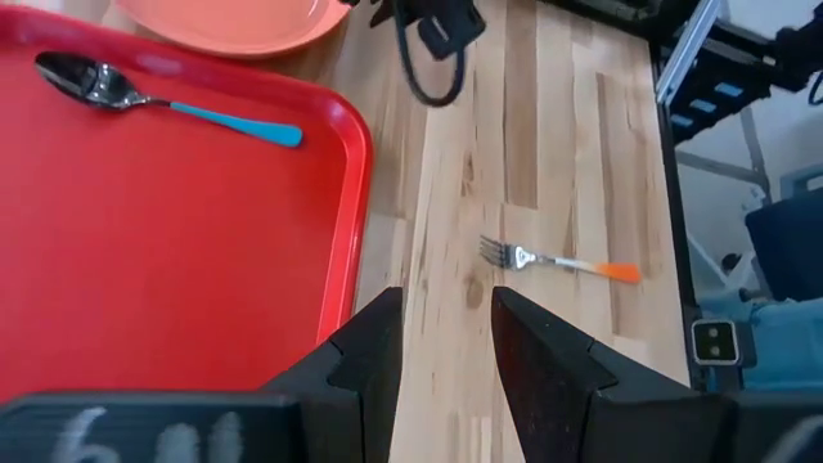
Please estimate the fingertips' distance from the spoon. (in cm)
37.5

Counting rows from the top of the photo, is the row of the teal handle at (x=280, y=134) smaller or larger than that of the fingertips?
smaller

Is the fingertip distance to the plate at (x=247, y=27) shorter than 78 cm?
yes

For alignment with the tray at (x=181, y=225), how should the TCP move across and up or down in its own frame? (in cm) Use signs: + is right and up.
[-19.8, -5.1]

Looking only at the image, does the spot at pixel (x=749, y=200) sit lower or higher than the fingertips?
higher

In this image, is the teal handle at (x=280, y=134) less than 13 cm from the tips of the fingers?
no

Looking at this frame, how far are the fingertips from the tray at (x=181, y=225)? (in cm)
29.9

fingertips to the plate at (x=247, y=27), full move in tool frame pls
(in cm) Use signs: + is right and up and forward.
[-17.7, 10.9, 35.9]

